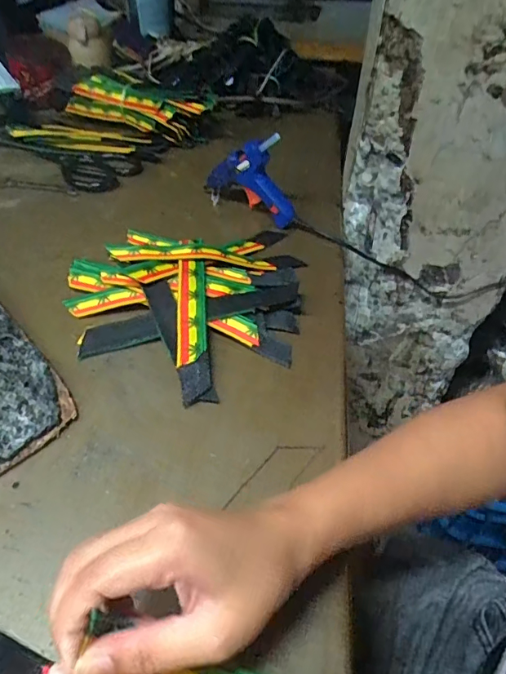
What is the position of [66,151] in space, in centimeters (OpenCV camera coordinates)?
(-30.2, -30.1, 75.9)

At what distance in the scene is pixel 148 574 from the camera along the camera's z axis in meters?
0.203

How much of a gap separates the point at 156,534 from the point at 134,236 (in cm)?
43.0

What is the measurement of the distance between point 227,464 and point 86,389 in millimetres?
144

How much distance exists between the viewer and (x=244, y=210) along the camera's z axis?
63.1cm

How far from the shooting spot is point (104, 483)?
34.4 cm

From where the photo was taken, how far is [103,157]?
730mm

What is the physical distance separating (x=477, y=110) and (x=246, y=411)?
0.362m

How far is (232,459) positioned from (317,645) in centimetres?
13.3

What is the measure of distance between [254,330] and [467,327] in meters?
0.347

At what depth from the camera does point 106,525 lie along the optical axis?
1.054 feet

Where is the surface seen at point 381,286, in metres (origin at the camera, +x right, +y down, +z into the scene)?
(0.168, -0.067, 0.613)

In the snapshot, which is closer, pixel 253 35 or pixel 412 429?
pixel 412 429

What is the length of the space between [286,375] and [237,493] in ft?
0.396

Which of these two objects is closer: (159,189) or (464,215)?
(464,215)

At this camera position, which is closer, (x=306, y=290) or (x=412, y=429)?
(x=412, y=429)

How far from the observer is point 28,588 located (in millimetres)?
293

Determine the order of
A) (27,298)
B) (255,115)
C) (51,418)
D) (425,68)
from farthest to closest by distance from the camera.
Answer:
(255,115)
(27,298)
(425,68)
(51,418)

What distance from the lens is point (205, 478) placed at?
348 millimetres

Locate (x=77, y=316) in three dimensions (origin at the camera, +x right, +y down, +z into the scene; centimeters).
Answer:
(-17.8, -2.1, 47.4)

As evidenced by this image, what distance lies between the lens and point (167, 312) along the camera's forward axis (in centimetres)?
45.2

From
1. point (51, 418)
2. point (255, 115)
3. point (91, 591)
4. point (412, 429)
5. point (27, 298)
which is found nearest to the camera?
point (91, 591)

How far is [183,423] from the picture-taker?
1.250 ft
